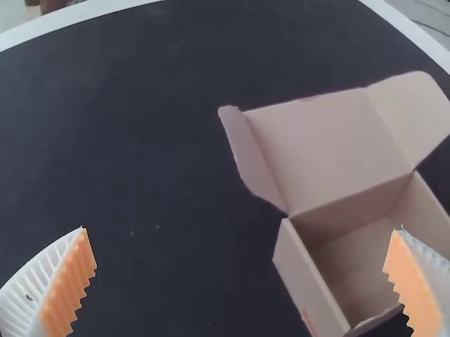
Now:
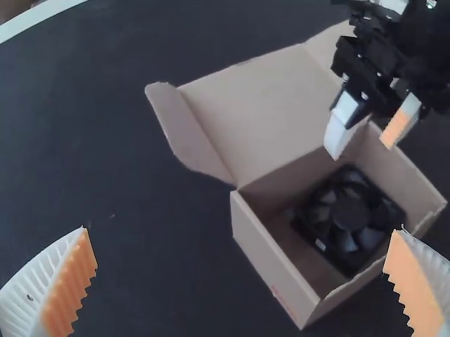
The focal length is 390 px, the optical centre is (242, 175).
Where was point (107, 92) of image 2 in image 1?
[162, 101]
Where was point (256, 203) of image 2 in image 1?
[302, 233]
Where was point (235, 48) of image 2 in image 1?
[291, 79]
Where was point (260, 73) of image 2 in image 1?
[320, 110]
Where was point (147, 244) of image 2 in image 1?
[188, 257]
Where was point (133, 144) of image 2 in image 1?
[184, 157]
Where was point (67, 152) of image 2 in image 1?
[115, 154]
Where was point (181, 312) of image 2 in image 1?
[213, 325]
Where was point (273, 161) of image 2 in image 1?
[325, 196]
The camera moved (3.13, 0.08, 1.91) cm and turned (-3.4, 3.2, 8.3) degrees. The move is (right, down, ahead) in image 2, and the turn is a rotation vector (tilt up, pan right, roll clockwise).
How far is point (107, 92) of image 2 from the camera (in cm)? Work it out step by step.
Match in image 1: (162, 101)
Lens distortion: too large to triangulate
Depth ≈ 55.4 cm
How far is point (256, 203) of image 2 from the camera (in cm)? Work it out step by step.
Match in image 1: (302, 233)
Lens distortion: small
Corrected for the turn = (302, 233) rotated by (3.4, -3.2, -8.3) degrees = (286, 202)
Parallax in x = 286 - 256 = 30 px
Pixels from centre = 286 - 242 = 44 px
Depth = (focal length × move right - pixels from centre × move ahead) / parallax = (390 × 3.13 - 44 × 1.91) / 30 = (1220.7 - 84.04) / 30 = 1136.66 / 30 = 37.9 cm
